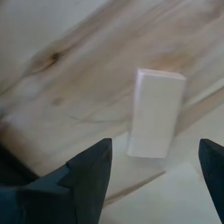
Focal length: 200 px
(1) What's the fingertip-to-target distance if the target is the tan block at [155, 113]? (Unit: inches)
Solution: 2
